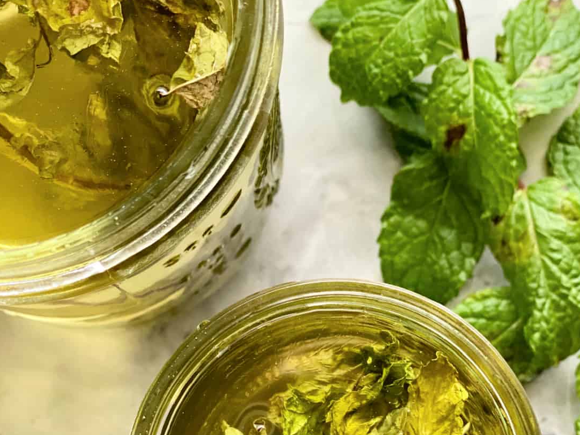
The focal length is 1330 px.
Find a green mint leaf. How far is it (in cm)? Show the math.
Pixel: (548, 269)
Opposite edges: (538, 182), (561, 359)
Size in the image = sqrt((561 - 538)^2 + (359 - 182)^2) = 178 px
Actual size ≈ 3.9 cm
Distance = focal length * actual size / size in the image = 1330 * 3.9 / 178 = 29.1 cm
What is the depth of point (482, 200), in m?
0.292
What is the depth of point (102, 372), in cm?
30.6
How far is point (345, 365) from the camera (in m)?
0.263
